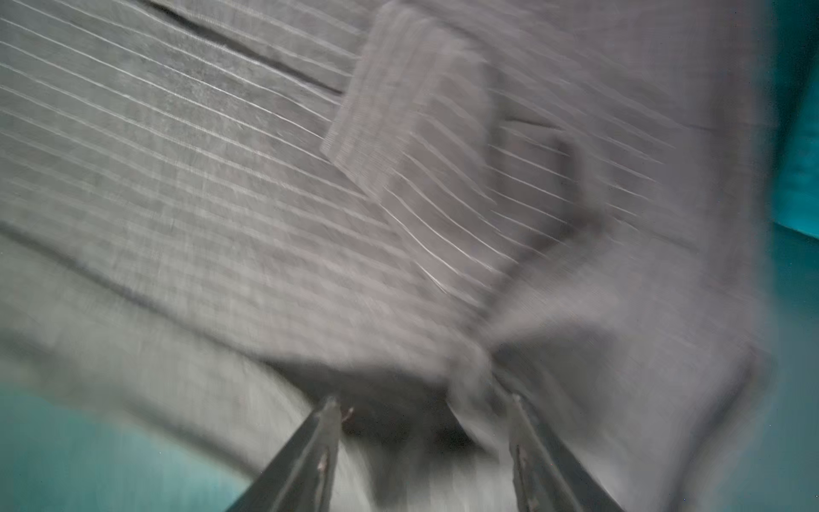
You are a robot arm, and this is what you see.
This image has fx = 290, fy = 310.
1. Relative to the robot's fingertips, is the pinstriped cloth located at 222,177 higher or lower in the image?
Higher.
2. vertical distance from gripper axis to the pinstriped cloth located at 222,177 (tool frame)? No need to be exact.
Up by 4 centimeters.
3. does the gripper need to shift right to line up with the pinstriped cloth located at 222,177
No.
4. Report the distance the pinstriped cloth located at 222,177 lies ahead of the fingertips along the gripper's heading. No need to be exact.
12 centimeters.
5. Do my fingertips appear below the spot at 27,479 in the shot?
No.
